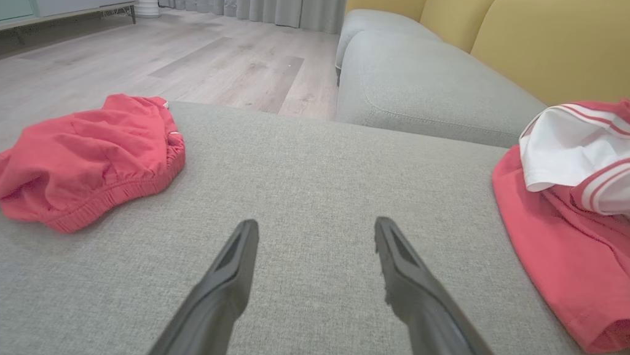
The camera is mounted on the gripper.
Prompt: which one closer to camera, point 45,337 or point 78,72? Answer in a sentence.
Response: Point 45,337 is nearer.

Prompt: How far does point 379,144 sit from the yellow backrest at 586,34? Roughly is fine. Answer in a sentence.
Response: They're about 87 centimeters apart.

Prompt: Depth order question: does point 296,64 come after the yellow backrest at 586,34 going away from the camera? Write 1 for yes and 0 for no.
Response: 1

